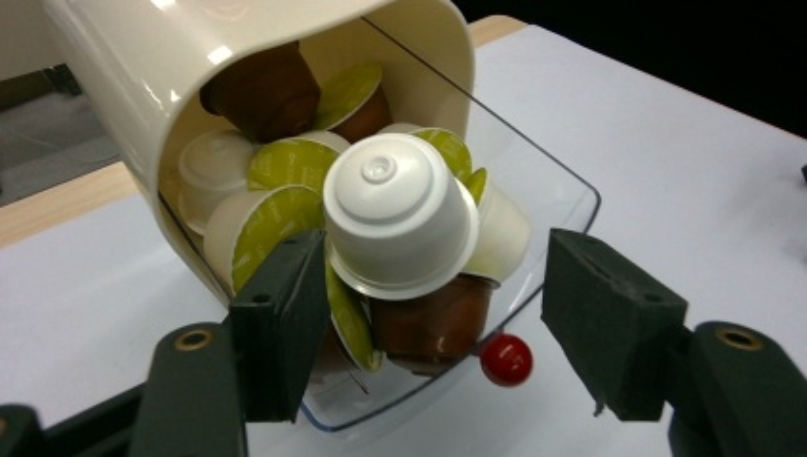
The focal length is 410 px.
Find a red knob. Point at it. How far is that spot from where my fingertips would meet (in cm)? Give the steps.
Where the fingertips would meet: pixel (438, 256), depth ≈ 11.4 cm
Red knob: pixel (507, 360), depth ≈ 12.9 cm
Forward = object depth - fingertip depth = 12.9 - 11.4 = 1.5 cm
Right of the fingertips ≈ 2.3 cm
Down from the fingertips ≈ 3.4 cm
Total distance = √(forward² + right² + down²) = √(1.5² + 2.3² + 3.4²) = 4.4 cm
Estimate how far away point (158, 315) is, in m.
0.293
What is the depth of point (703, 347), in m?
0.062
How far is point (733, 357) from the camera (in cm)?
6.0
